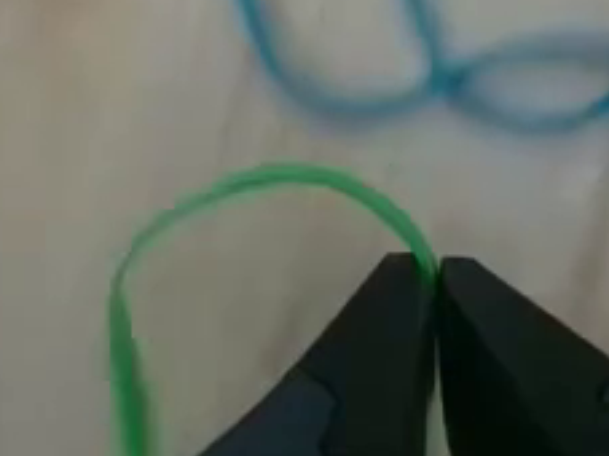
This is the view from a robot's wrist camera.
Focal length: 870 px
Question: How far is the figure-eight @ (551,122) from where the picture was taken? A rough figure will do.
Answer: 13cm

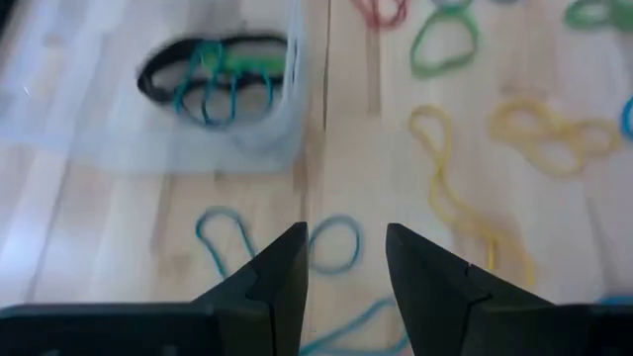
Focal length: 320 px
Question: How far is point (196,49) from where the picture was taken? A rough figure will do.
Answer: 28cm

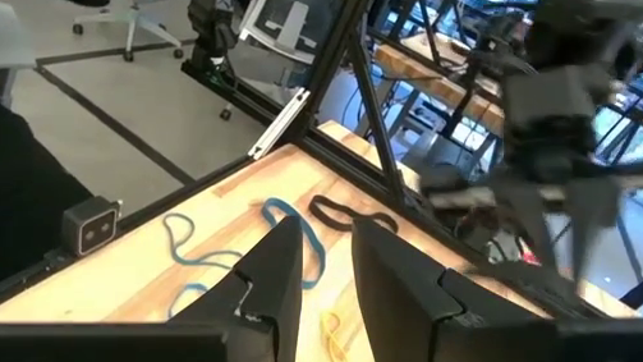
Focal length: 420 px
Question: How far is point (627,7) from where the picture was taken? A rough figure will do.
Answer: 26cm

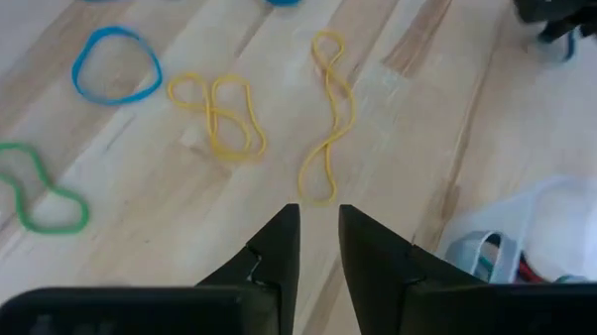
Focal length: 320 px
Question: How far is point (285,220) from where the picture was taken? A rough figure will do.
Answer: 9cm

